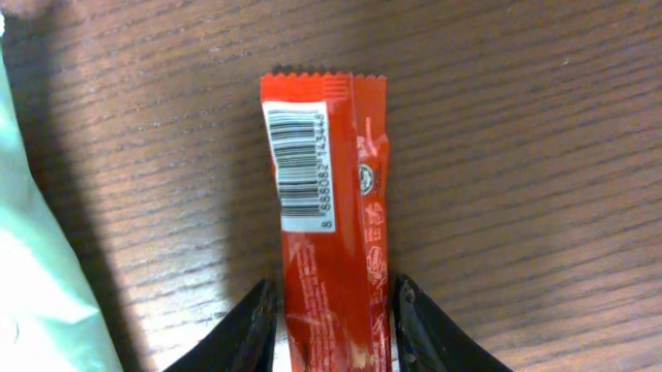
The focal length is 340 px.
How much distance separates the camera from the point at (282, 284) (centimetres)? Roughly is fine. 10 centimetres.
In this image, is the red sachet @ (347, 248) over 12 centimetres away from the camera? No.
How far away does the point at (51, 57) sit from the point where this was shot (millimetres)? 92 millimetres.
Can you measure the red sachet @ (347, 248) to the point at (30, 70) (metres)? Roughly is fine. 0.10 metres.
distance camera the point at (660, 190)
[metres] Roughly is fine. 0.10 metres.
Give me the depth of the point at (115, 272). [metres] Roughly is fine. 0.10 metres.
